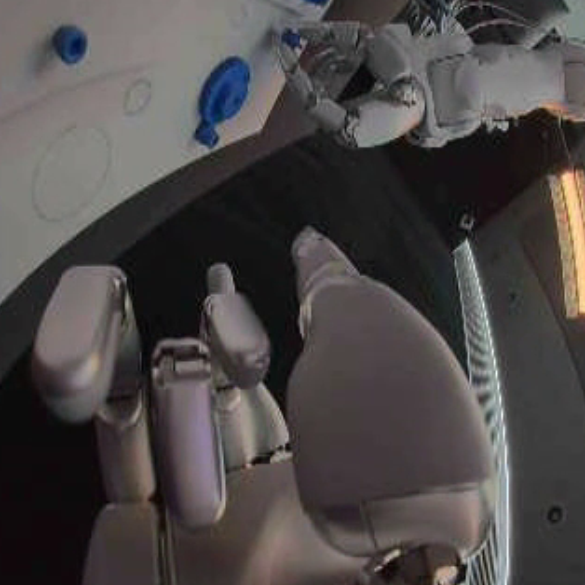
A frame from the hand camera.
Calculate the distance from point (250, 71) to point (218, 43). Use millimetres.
That's roughly 75 millimetres.

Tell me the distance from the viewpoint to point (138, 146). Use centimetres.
Maybe 17.2 centimetres.

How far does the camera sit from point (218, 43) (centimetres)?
Roughly 16.7 centimetres.

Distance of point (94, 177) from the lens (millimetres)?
Its depth is about 148 millimetres.

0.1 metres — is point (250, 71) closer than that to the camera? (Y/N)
N

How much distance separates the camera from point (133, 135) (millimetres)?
159 millimetres or so.

